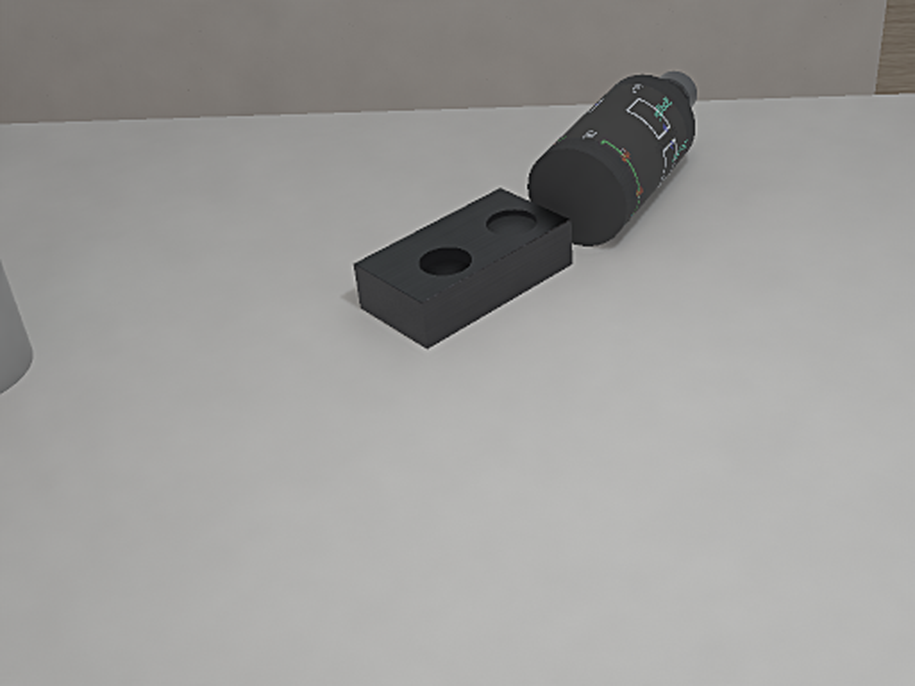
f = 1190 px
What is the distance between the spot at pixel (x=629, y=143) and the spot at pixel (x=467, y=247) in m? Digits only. 0.118
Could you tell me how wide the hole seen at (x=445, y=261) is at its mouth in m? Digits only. 0.030
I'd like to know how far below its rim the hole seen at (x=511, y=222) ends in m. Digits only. 0.004
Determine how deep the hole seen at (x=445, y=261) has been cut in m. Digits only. 0.009
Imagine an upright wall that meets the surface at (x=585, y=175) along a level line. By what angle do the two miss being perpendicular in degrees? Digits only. 90
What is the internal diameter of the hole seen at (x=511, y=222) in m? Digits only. 0.030
